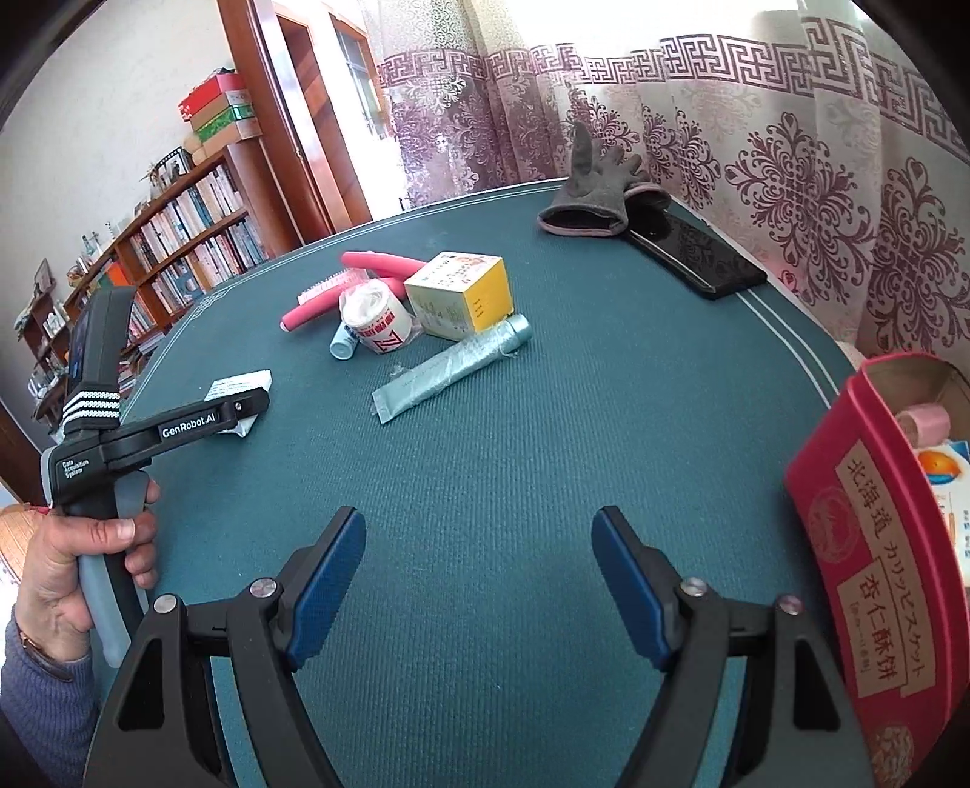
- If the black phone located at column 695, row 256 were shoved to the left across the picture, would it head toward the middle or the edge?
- The middle
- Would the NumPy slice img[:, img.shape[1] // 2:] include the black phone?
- Yes
